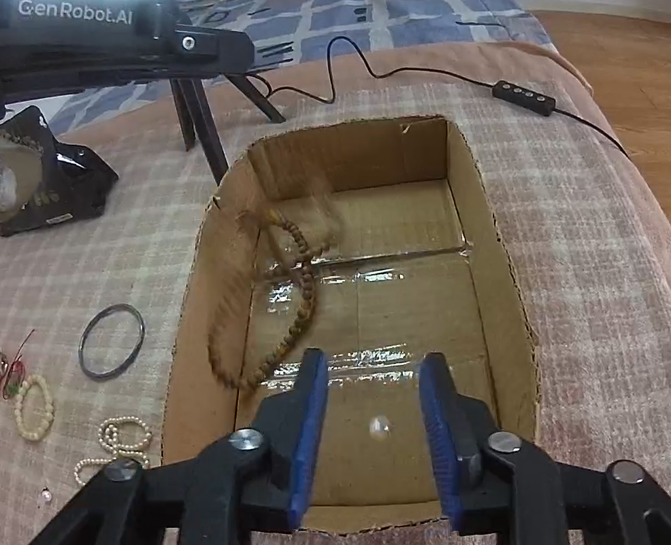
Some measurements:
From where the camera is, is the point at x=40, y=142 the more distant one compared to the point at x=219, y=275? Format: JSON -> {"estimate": true}
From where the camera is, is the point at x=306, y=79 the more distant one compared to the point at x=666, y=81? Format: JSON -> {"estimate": false}
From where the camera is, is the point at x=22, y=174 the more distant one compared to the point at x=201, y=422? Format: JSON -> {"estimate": true}
